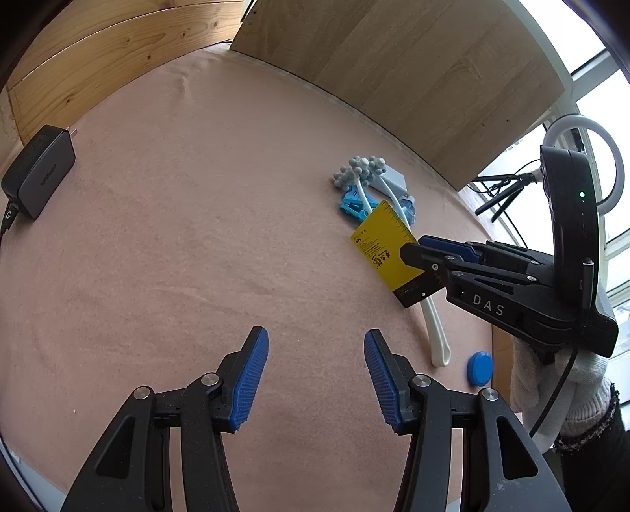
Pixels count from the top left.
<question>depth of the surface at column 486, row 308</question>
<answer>0.104 m</answer>
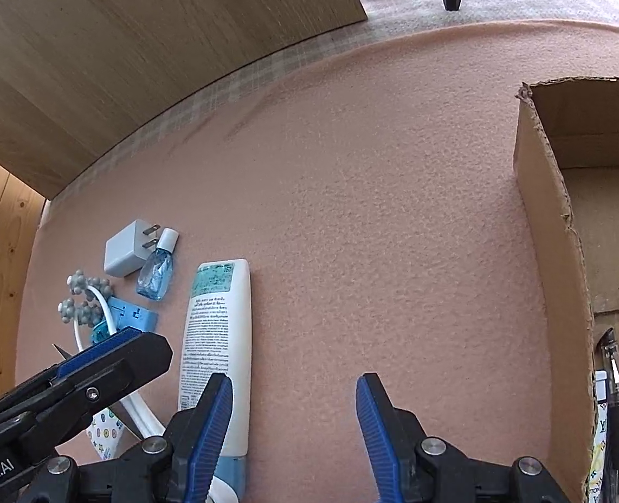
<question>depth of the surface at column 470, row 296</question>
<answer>0.149 m</answer>
